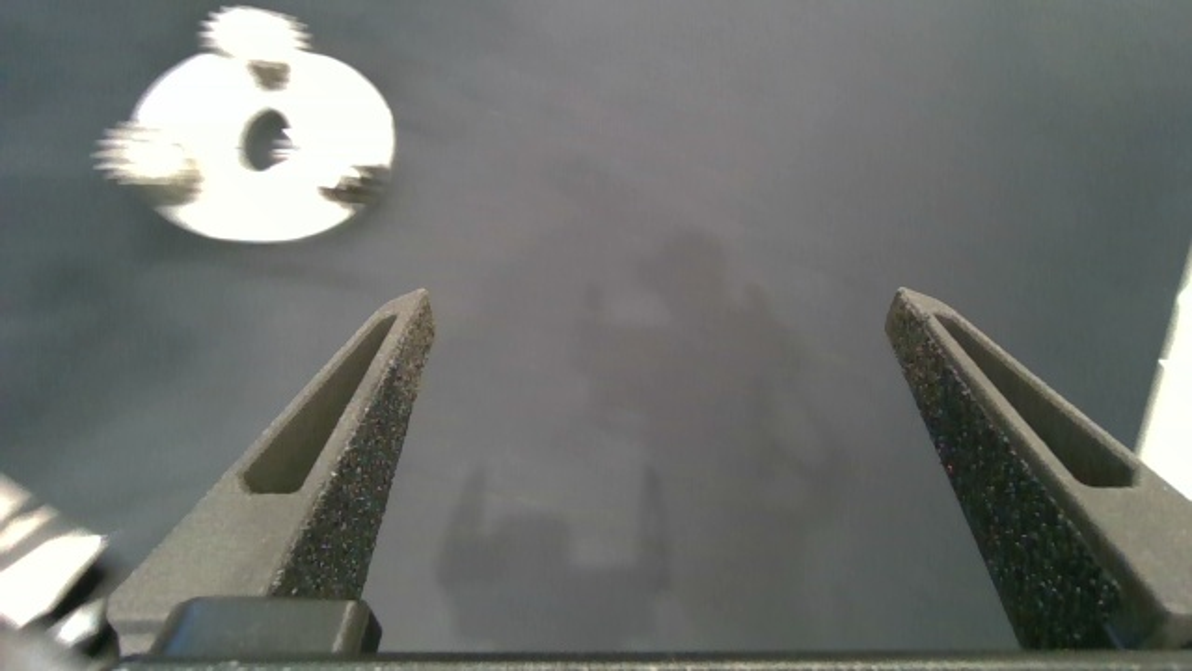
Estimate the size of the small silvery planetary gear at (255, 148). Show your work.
Physical size ≈ 14.4 cm
Edge pixels: (187, 228), (333, 58)
Size in pixels = √((333 − 187)² + (228 − 58)²) = 224 px
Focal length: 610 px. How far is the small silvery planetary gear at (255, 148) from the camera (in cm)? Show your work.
Depth = focal length × physical size / size in pixels = 610 × 14.4 / 224 = 39.2 cm
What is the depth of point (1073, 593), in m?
0.074
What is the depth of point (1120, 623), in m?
0.067
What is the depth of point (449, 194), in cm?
39.6
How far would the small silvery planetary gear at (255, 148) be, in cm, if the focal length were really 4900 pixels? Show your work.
Depth = focal length × physical size / size in pixels = 4900 × 14.4 / 224 = 315.0 cm
